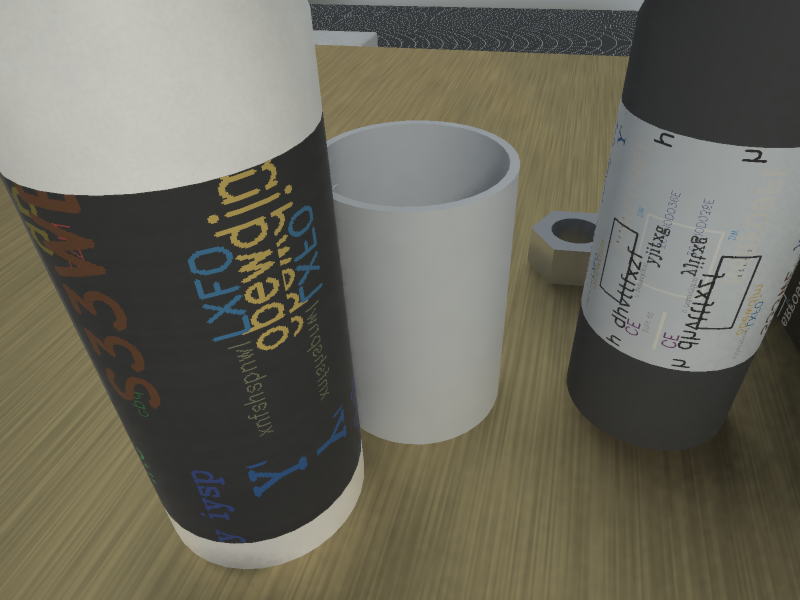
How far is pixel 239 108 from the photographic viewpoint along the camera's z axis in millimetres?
102

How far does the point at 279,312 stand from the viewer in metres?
0.130

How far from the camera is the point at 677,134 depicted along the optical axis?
0.148 m

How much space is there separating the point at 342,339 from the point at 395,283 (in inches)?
0.97

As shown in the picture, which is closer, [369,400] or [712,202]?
[712,202]

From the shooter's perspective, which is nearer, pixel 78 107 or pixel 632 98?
pixel 78 107

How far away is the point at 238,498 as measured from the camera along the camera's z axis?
158 millimetres

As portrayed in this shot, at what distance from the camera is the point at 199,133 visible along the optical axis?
0.100m

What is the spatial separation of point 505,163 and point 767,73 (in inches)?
2.96

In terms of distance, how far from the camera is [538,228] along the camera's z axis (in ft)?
0.970

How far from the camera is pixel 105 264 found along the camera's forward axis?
0.365 ft

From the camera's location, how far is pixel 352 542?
0.186 meters

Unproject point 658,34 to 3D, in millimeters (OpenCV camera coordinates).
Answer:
(64, -66, 145)

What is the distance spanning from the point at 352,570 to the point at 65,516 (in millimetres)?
101

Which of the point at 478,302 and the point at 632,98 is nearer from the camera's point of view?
the point at 632,98

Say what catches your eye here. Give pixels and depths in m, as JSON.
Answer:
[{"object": "mug", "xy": [424, 271], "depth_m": 0.168}]

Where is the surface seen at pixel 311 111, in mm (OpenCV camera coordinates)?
(-18, -39, 120)

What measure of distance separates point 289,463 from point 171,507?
1.69 inches
